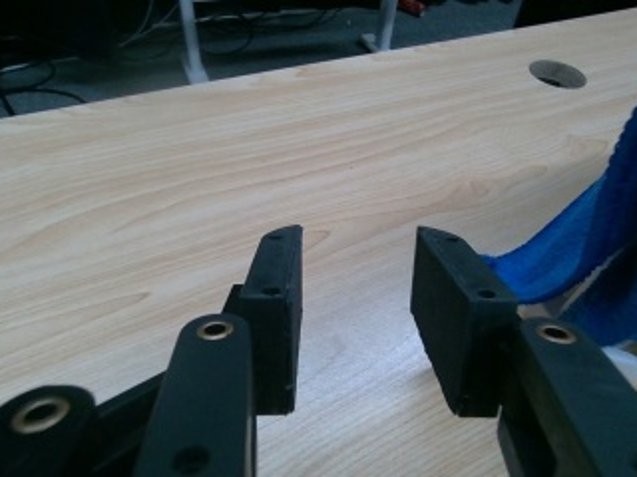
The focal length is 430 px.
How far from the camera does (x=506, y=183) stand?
0.907ft

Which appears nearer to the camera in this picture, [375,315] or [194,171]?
[375,315]

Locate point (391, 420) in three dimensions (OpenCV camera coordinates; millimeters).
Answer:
(30, 74, 175)

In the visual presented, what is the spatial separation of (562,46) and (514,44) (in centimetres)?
5.0

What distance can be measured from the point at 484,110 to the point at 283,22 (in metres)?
1.760

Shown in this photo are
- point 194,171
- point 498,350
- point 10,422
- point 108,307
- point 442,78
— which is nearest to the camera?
point 10,422

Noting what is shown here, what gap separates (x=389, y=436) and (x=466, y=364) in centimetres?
10.8

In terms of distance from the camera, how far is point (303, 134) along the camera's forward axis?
296 millimetres

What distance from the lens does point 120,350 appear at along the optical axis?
0.185 metres

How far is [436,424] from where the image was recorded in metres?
0.175

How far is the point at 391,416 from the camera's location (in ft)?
0.577

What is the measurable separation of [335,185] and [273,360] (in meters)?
0.194

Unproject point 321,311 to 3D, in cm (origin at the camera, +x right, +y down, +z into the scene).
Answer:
(0.1, 3.5, 20.6)

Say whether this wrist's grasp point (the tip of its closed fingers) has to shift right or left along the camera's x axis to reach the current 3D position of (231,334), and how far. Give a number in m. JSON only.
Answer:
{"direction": "left", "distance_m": 0.023}

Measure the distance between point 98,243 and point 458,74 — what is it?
1.014 ft

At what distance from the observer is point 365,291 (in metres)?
0.215

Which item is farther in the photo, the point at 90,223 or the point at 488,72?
the point at 488,72

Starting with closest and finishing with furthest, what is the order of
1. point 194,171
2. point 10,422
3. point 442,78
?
point 10,422
point 194,171
point 442,78

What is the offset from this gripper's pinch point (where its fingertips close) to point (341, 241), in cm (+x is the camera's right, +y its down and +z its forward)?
(0.3, -0.5, 12.2)

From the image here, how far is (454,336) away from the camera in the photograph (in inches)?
3.18

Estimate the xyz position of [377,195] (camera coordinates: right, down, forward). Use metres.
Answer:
(0.035, -0.026, 0.261)

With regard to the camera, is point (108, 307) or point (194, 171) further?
point (194, 171)

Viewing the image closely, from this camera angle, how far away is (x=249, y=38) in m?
1.738

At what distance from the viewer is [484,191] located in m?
0.270

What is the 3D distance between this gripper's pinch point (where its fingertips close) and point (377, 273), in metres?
0.113

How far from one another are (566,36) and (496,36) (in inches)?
3.03

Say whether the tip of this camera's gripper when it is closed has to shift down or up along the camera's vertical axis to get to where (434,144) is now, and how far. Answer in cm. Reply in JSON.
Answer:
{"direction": "up", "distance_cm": 7.2}
